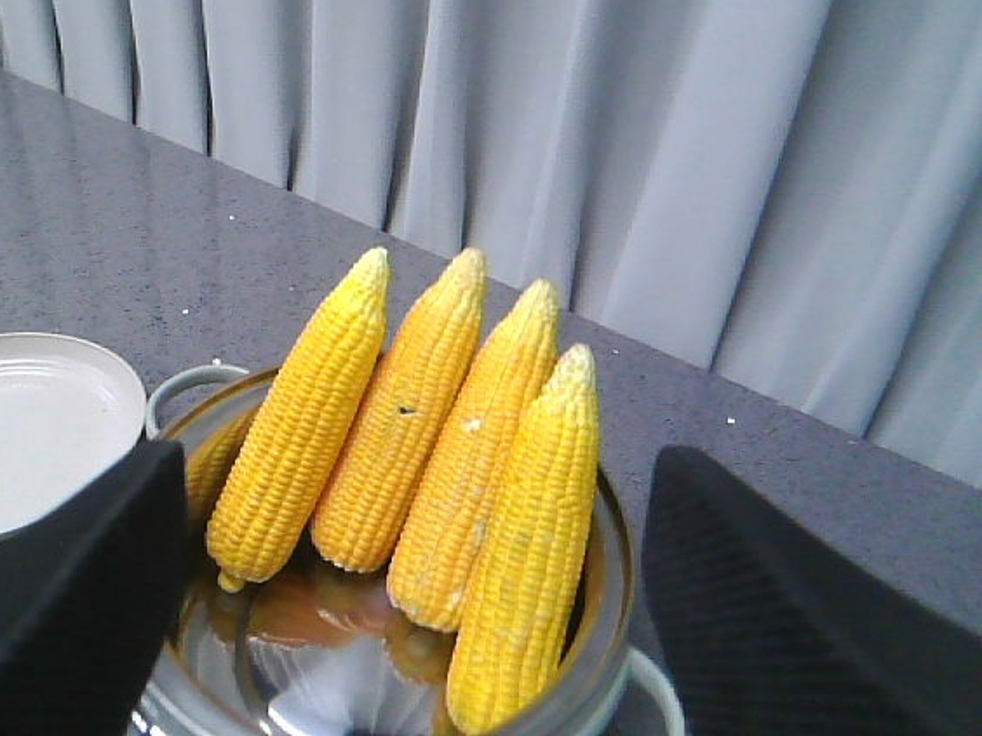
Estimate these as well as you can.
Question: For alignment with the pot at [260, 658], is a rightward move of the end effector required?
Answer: no

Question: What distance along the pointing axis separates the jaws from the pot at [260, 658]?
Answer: 22.6 centimeters

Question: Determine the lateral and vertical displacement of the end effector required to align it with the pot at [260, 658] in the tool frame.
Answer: 7.7 centimeters to the left, then 24.5 centimeters down

